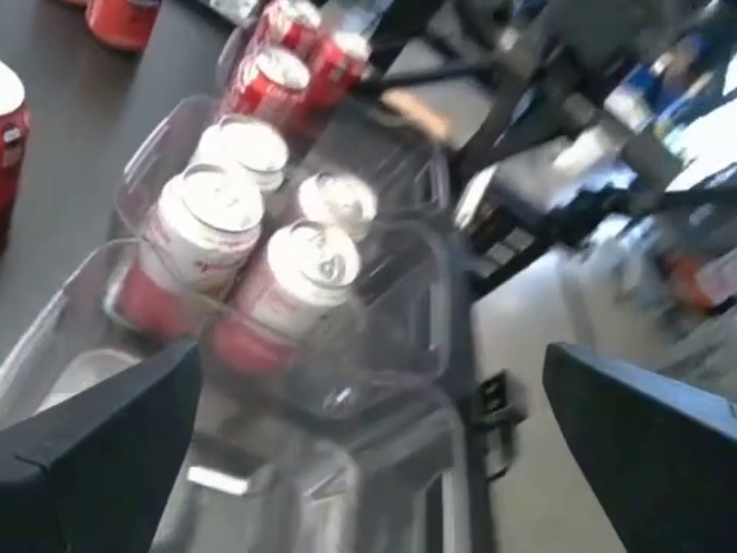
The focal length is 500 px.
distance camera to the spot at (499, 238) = 93.9 centimeters.
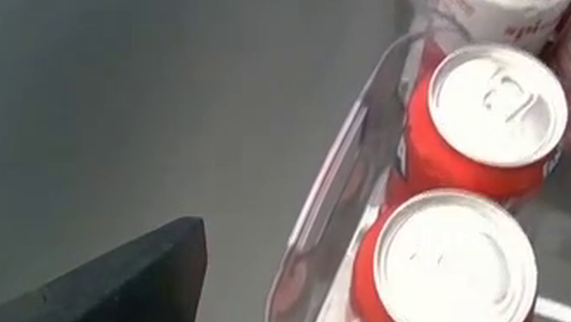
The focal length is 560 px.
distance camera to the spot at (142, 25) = 39.7 centimeters.
